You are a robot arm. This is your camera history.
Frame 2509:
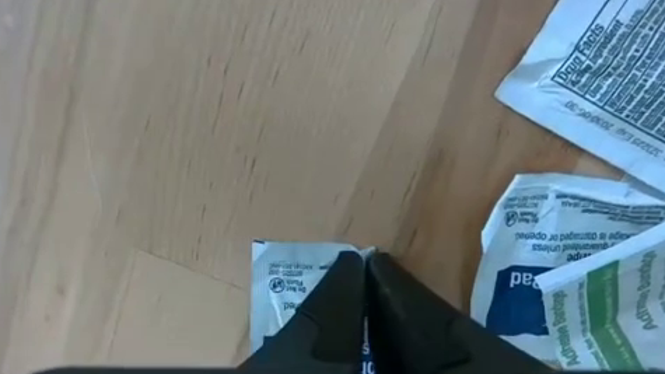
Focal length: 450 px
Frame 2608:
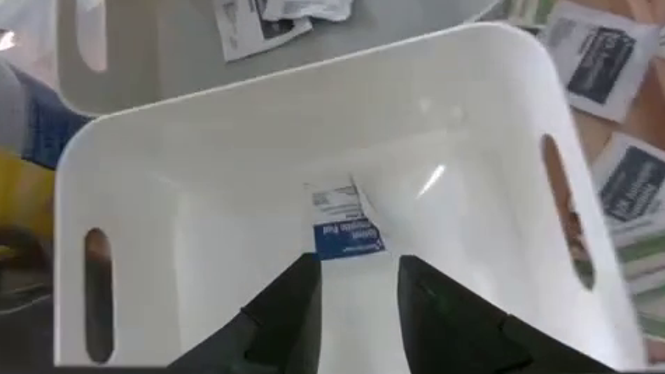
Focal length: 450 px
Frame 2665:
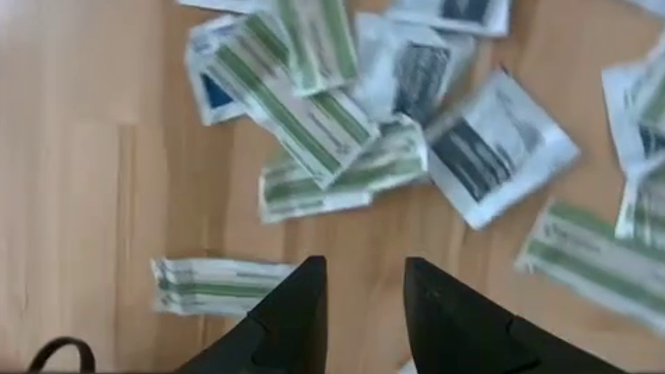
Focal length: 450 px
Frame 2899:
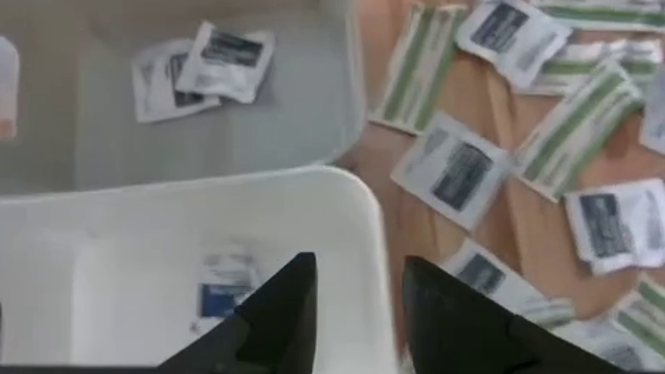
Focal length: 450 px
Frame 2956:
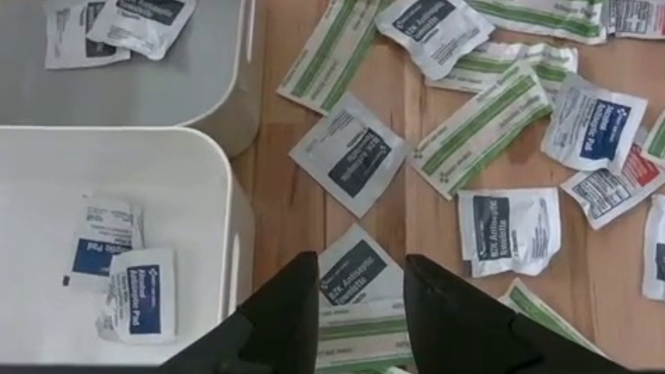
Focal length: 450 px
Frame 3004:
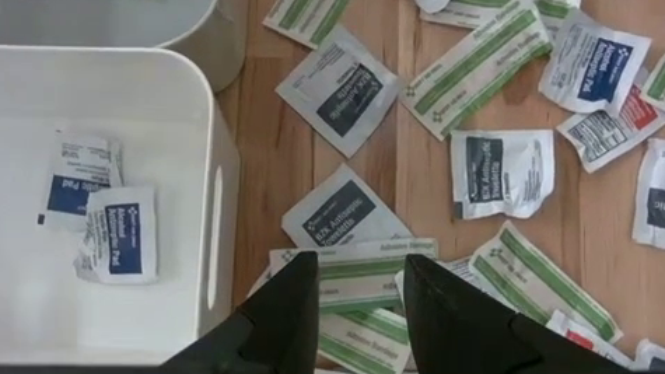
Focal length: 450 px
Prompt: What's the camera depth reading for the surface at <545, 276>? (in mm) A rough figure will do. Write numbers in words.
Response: Two hundred thirty-four millimetres

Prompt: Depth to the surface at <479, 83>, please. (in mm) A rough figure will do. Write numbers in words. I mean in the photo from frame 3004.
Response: Two hundred forty-nine millimetres

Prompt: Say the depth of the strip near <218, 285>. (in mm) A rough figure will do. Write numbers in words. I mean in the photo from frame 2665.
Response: Two hundred forty-two millimetres

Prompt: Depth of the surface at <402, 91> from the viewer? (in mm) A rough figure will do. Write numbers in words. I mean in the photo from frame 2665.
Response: Two hundred eleven millimetres

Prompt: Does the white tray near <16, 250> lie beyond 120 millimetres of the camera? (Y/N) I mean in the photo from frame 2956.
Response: Y

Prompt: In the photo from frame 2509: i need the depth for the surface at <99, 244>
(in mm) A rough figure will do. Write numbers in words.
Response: Ninety-eight millimetres

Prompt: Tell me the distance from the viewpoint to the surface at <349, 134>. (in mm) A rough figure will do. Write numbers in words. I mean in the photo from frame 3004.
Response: Two hundred forty-six millimetres

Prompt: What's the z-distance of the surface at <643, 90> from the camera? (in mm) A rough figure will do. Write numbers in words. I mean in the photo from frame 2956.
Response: Two hundred sixty-two millimetres

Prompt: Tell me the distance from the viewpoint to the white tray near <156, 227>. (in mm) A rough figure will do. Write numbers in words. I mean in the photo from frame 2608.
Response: Two hundred thirty-five millimetres

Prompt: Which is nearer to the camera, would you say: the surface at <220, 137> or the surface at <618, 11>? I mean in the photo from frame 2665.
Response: The surface at <618, 11>

